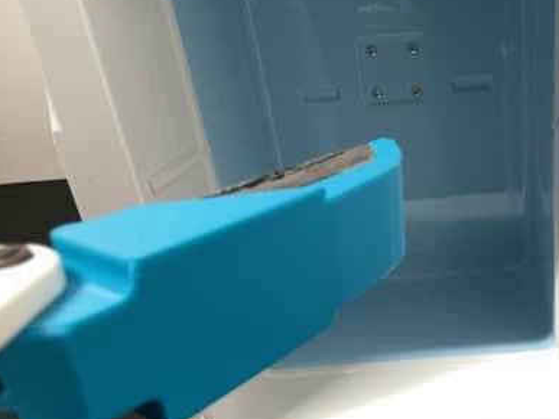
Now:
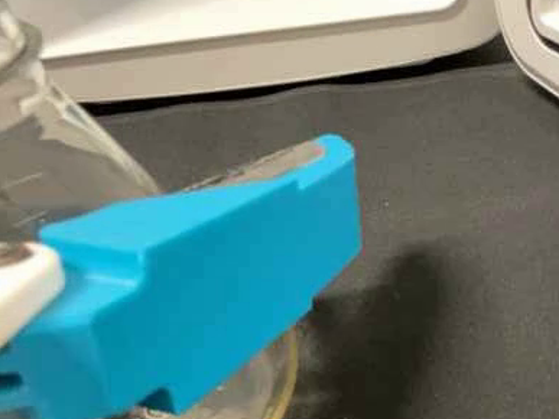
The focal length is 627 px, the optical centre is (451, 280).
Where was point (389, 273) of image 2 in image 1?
out of view
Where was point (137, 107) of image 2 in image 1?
out of view
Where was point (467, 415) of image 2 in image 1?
out of view
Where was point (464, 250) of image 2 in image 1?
out of view
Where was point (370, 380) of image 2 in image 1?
out of view
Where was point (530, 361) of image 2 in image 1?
out of view
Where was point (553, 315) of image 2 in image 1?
out of view
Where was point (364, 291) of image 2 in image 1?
out of view
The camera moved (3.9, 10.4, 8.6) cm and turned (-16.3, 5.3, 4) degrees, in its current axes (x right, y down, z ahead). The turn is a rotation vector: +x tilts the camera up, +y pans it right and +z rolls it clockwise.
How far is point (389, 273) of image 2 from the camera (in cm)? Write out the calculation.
Same point in image 1: out of view, so can't triangulate
Depth ≈ 21.8 cm
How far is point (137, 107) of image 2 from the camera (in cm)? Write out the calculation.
Same point in image 1: out of view, so can't triangulate
Depth ≈ 31.0 cm
